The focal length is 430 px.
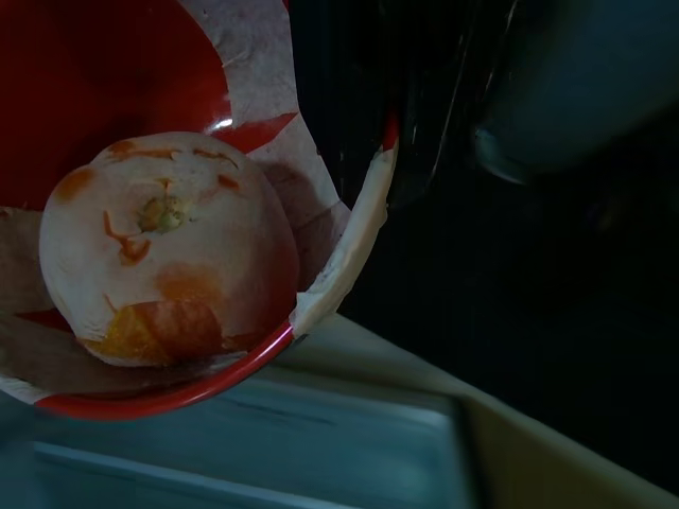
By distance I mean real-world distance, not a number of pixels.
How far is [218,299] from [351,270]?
0.036m

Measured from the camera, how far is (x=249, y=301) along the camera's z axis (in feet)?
0.320

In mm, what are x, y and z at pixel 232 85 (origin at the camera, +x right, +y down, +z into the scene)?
(-36, -55, 144)

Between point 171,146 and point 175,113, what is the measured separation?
40 millimetres

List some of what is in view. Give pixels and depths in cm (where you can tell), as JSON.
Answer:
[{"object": "pale orange-flecked fruit", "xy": [159, 248], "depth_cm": 9.3}, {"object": "red bowl", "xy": [159, 65]}]

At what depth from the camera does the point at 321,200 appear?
122 mm

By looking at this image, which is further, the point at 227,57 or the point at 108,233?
the point at 227,57

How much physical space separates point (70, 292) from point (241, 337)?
0.046 metres

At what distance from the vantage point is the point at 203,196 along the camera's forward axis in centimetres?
10.0

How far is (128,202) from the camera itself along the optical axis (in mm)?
100

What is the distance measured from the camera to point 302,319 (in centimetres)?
7.5

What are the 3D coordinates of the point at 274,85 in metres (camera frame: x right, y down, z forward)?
(-0.022, -0.055, 0.144)

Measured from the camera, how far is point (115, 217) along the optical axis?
0.098m

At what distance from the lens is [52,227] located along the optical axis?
105 millimetres

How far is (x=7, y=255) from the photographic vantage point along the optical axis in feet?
0.384

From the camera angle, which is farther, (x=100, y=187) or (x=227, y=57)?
(x=227, y=57)

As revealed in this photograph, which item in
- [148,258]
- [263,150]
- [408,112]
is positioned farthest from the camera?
[263,150]

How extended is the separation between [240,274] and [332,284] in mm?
32
